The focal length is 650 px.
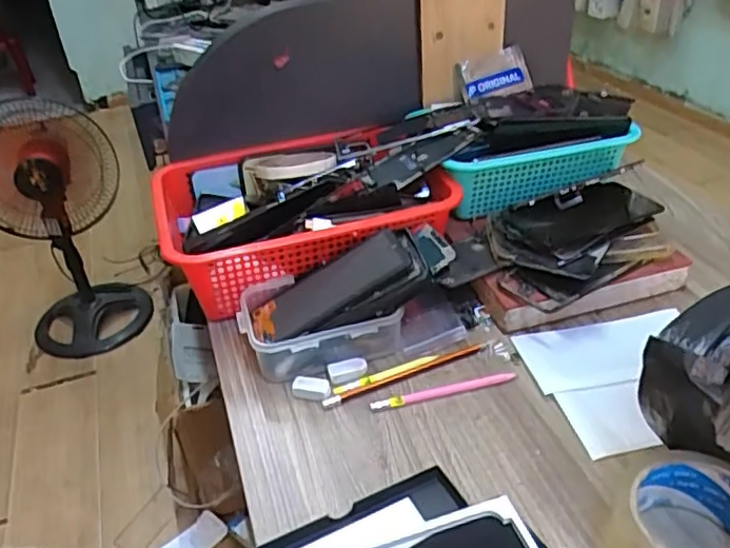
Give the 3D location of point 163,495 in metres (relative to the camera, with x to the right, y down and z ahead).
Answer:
(-0.419, 0.462, 1.340)

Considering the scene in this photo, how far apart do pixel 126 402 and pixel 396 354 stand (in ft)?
3.880

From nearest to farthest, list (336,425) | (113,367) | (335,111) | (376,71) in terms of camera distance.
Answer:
(336,425) < (376,71) < (335,111) < (113,367)

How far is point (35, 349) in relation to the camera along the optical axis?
174.5 cm

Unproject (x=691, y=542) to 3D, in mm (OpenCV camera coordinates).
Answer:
(220, 181, 442)

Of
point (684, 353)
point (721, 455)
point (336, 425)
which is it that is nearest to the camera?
point (684, 353)

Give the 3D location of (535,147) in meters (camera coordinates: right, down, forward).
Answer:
(0.175, -0.130, 0.669)

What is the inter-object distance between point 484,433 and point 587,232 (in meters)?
0.230

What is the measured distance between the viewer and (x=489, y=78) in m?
0.761

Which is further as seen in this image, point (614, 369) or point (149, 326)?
point (149, 326)

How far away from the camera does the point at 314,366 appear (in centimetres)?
58.0

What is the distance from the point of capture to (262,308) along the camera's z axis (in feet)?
1.975

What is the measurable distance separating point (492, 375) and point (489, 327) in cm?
6.4

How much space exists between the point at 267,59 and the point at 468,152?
278mm

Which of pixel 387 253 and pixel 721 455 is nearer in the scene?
pixel 721 455

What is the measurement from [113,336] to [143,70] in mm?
756

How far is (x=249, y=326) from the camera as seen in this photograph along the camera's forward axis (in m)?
0.572

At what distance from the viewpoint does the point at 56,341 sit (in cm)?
176.6

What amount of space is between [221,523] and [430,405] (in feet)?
2.942

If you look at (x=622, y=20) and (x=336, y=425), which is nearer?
(x=336, y=425)

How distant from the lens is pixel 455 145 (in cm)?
66.5

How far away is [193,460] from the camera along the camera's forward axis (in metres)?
1.126

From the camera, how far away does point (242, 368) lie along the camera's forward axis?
1.969 ft
